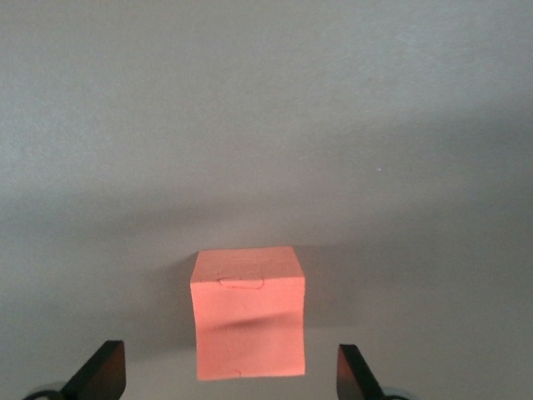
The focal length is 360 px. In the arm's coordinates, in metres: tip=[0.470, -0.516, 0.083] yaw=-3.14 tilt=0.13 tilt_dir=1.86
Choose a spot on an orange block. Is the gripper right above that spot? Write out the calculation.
Orange block: at (248, 291)
Spot straight below the gripper: (232, 337)
Gap right in the picture: about 0.008 m
Gap up in the picture: about 0.025 m
Picture right, in the arm's axes = (cos(yaw), sin(yaw)) = (cos(-3.14), sin(-3.14)) = (-1.000, -0.002)
Picture up, in the arm's axes = (-sin(yaw), cos(yaw)) = (0.002, -1.000)
Move = gap right * picture right + gap up * picture up = 0.008 * (-1.000, -0.002) + 0.025 * (0.002, -1.000) = (-0.008, -0.025) m
New position = tip + move = (0.470, -0.516) + (-0.008, -0.025) = (0.462, -0.541) m
Length of the move = sqrt((-0.008)^2 + (-0.025)^2) = 0.026 m
Lined up (within 0.02 m)? 0.026 >= 0.02, so no
